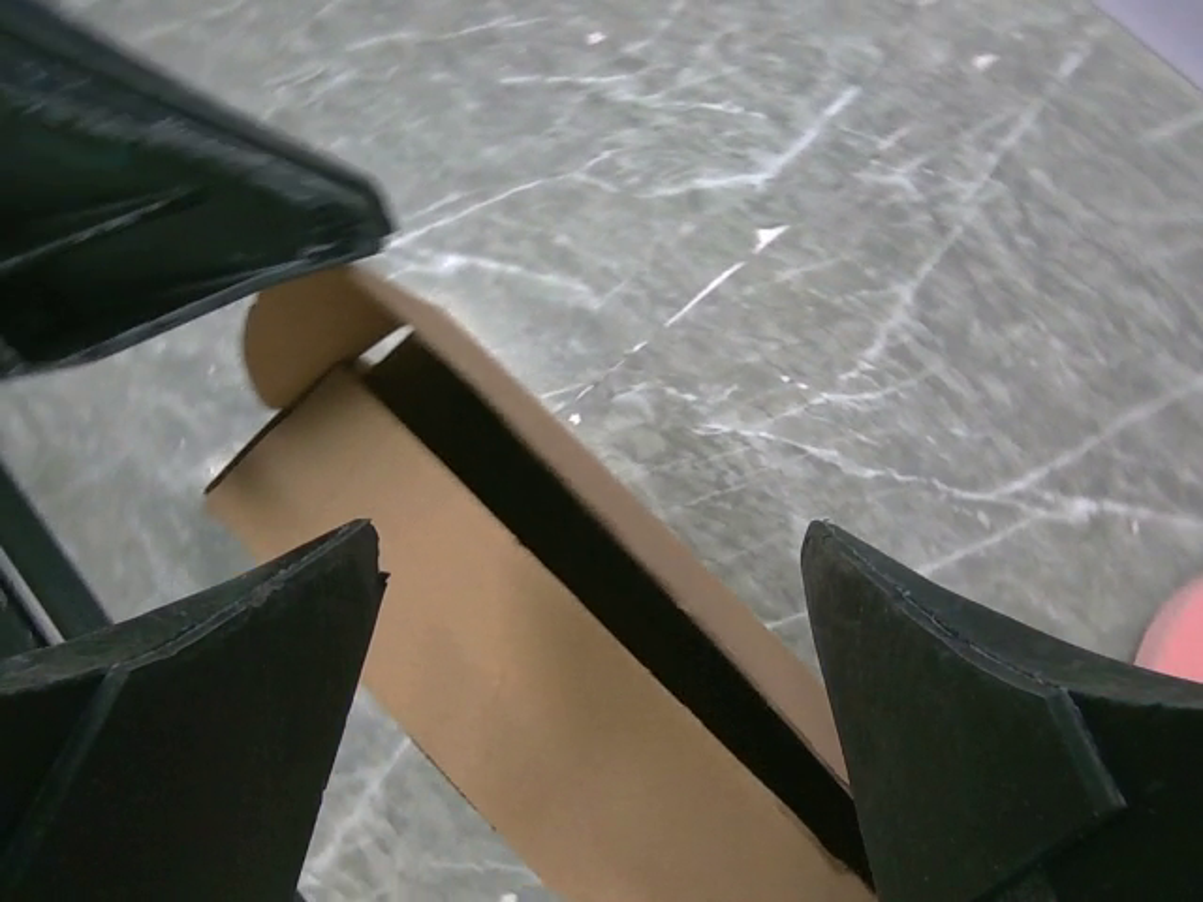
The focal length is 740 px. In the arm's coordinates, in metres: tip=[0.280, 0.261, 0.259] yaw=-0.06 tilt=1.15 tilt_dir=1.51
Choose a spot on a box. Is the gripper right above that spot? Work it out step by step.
Box: pixel (636, 733)
Going straight down, the gripper lands at: (609, 611)
Gap right in the picture: about 0.011 m
Gap up in the picture: about -0.042 m
Picture right, in the arm's axes = (cos(yaw), sin(yaw)) = (cos(-0.06), sin(-0.06)) = (0.998, -0.060)
Picture up, in the arm's axes = (-sin(yaw), cos(yaw)) = (0.060, 0.998)
Move = gap right * picture right + gap up * picture up = 0.011 * (0.998, -0.060) + (-0.042) * (0.060, 0.998) = (0.008, -0.043) m
Goal = tip + move = (0.280, 0.261) + (0.008, -0.043) = (0.288, 0.218) m
Distance to move = sqrt(0.008^2 + (-0.043)^2) = 0.044 m
Lined up (within 0.02 m)? 0.044 >= 0.02, so no
